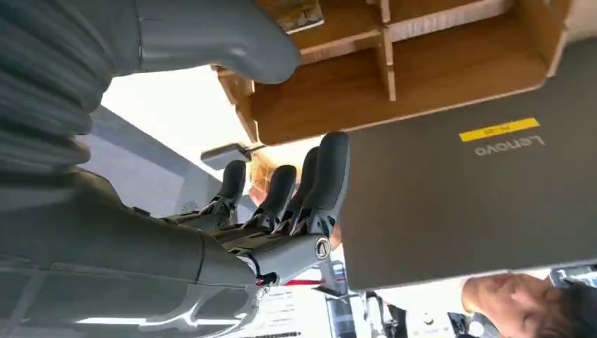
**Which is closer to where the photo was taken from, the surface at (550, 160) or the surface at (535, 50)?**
surface at (535, 50)

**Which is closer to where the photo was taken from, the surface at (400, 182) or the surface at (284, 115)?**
surface at (284, 115)

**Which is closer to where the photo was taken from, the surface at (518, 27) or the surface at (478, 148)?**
surface at (518, 27)

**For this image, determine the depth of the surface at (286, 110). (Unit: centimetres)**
23.7

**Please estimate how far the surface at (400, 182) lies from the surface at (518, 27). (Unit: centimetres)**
16.6

